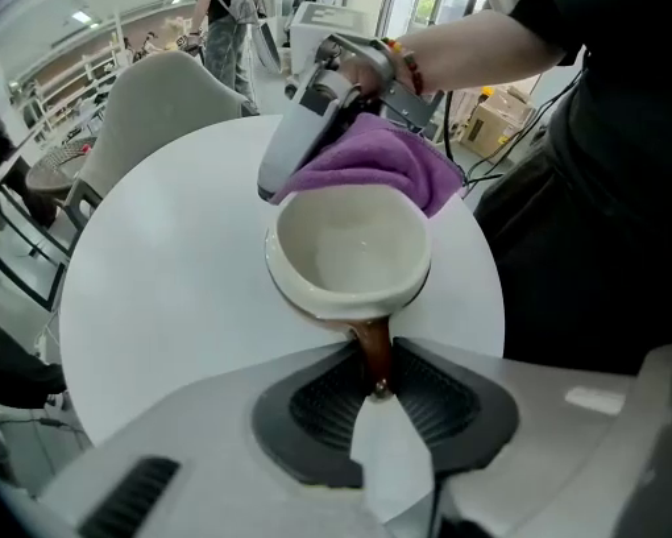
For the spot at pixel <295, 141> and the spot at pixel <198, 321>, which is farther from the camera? I'd go with the spot at pixel <198, 321>.
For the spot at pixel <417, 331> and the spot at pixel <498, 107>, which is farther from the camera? I'd go with the spot at pixel <498, 107>.
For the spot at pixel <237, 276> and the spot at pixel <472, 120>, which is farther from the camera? I'd go with the spot at pixel <472, 120>.
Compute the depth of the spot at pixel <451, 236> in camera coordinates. About 0.207 metres.
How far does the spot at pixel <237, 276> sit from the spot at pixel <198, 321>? Straight line: 0.051 metres.
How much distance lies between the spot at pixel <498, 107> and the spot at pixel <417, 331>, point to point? About 2.708 metres, straight-line.
